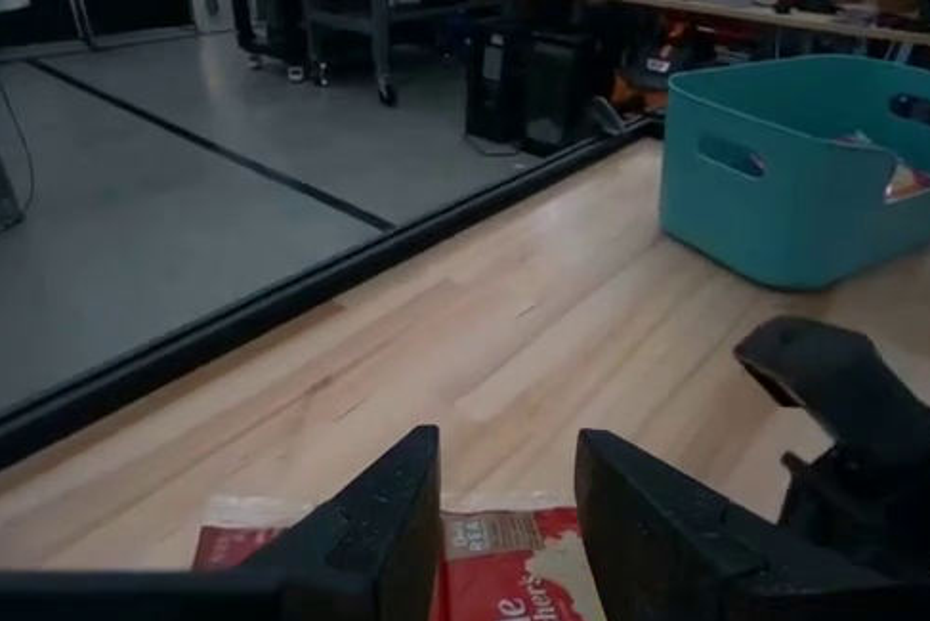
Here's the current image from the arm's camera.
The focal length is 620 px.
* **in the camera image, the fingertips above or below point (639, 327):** below
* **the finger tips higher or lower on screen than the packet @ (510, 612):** higher
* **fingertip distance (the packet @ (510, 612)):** 14.8 cm
